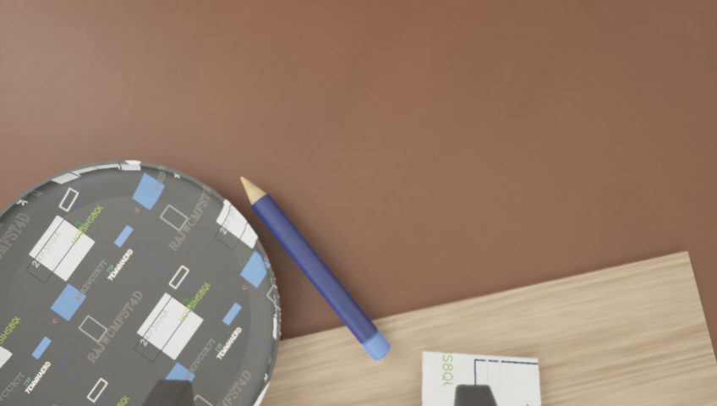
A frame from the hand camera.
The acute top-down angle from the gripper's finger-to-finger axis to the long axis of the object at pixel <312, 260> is 50°.
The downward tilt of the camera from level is 87°.
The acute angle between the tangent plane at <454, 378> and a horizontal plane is 15°.
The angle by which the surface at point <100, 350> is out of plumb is 90°.
